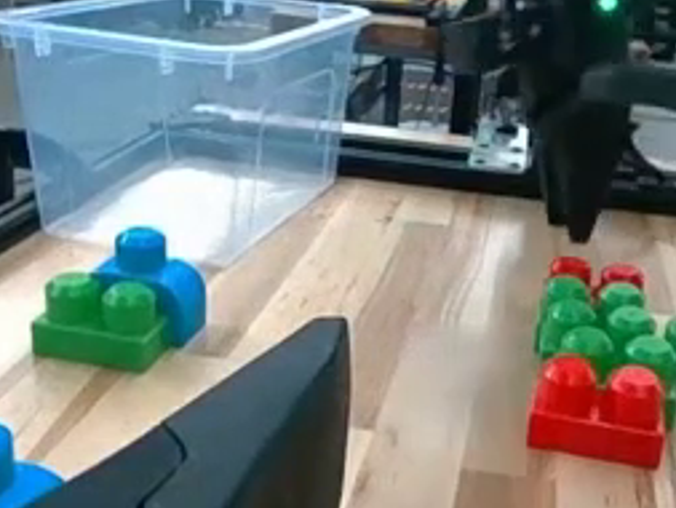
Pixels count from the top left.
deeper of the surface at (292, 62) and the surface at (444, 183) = The surface at (444, 183).
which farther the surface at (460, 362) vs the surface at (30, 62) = The surface at (30, 62).
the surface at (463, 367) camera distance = 47.6 centimeters.
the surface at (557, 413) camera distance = 40.5 centimeters.
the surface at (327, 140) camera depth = 70.5 centimeters.
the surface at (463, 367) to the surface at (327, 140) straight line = 28.6 centimeters.
